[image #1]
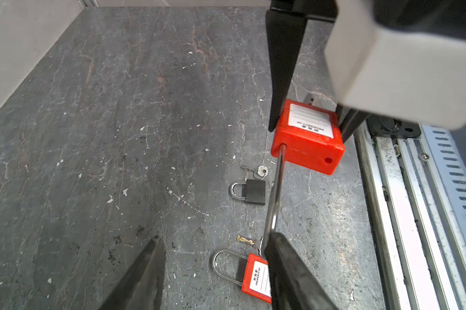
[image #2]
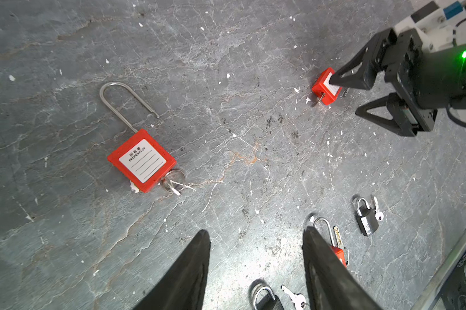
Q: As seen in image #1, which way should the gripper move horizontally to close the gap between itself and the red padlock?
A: Right
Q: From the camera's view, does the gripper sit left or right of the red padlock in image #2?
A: Left
